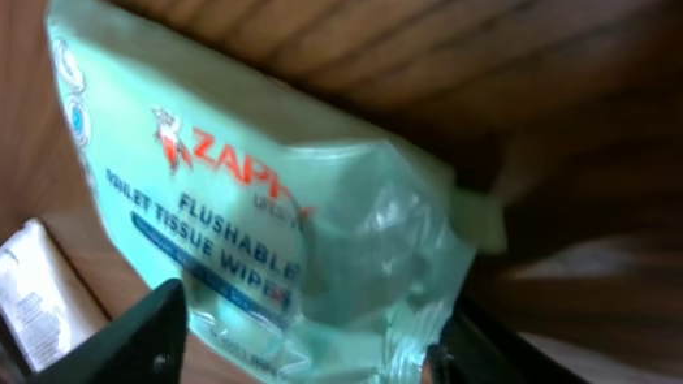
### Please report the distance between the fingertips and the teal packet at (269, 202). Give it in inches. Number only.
1.2

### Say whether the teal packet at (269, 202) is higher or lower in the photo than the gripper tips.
higher

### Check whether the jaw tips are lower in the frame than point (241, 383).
no

